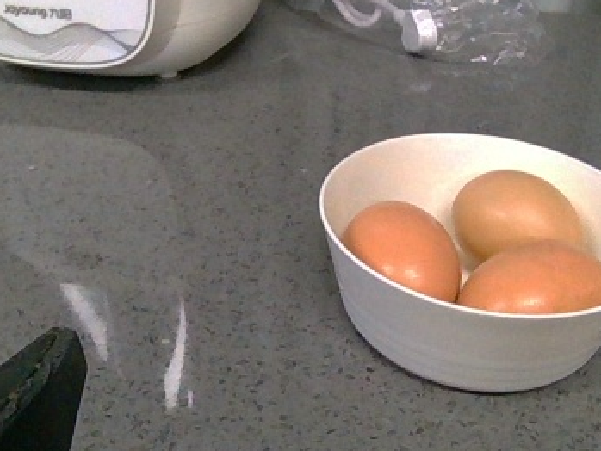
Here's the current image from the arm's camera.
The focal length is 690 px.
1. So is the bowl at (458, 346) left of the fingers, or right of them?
Right
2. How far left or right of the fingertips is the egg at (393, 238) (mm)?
Right 26 mm
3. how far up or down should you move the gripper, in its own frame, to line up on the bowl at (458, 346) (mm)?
Down 74 mm
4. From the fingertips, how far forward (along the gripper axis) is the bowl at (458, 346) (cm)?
Around 8.2 cm
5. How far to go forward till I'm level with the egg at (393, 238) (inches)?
Around 4.8 in
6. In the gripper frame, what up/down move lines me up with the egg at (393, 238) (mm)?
Down 61 mm
